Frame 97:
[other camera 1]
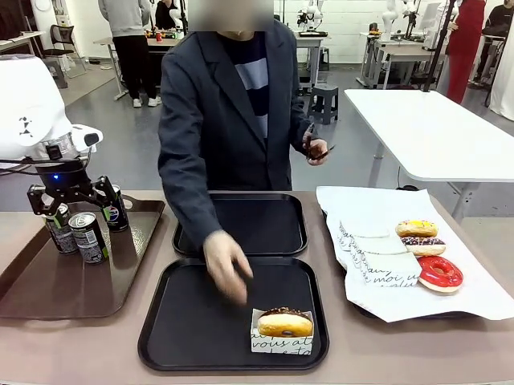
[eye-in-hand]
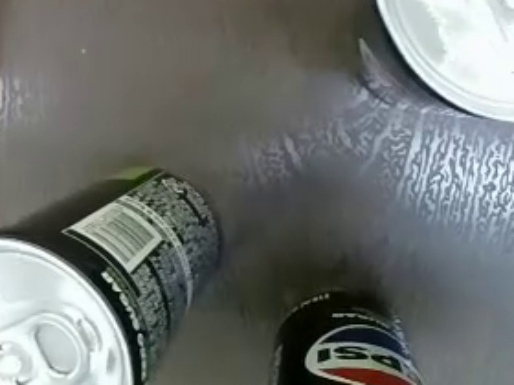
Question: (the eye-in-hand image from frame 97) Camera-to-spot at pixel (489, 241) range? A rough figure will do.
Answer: about 23 cm

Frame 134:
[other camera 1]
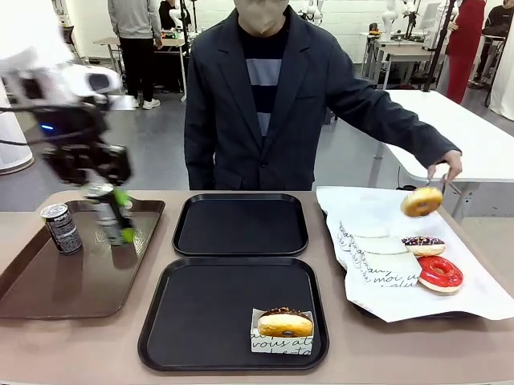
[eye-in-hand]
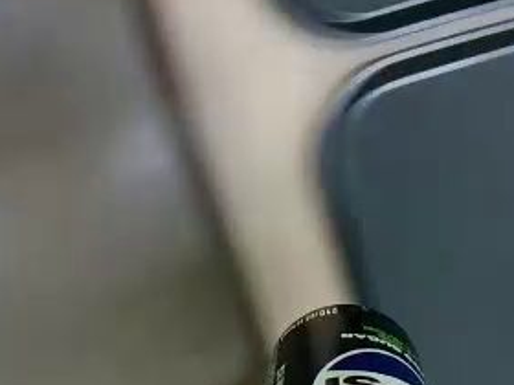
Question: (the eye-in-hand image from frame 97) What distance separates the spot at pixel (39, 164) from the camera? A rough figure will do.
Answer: about 24 cm

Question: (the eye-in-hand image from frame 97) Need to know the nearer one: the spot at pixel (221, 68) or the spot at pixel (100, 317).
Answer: the spot at pixel (100, 317)

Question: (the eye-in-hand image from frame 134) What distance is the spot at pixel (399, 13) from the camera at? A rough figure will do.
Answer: about 35 cm

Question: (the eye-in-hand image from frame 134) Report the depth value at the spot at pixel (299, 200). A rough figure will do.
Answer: about 36 cm

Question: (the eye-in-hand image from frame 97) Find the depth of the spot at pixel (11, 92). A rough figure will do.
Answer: about 24 cm

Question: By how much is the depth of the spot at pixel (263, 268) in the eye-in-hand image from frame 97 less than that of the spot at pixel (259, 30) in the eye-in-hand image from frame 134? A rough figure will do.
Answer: 11 cm

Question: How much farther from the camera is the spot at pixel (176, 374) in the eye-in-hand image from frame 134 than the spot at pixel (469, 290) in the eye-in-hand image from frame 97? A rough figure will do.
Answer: 14 cm

